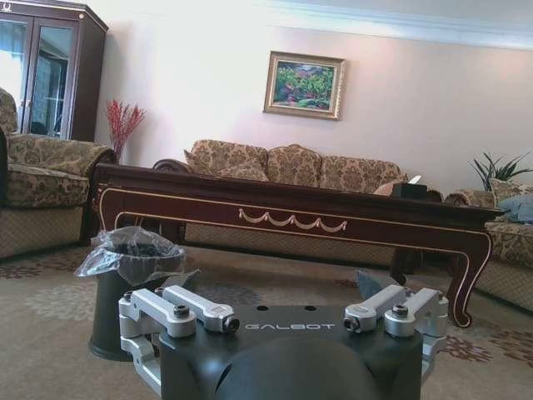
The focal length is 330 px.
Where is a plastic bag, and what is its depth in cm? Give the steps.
Location: (130, 257)
Opposite edges: (94, 249), (184, 264)
Apparent size = sqrt((184 - 94)**2 + (264 - 249)**2) = 91 px
Actual size ~ 23.3 cm
Depth = focal length * actual size / apparent size = 330 * 23.3 / 91 = 84.5 cm
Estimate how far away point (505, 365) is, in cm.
103.5
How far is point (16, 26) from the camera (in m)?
3.159
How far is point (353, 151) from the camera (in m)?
3.458
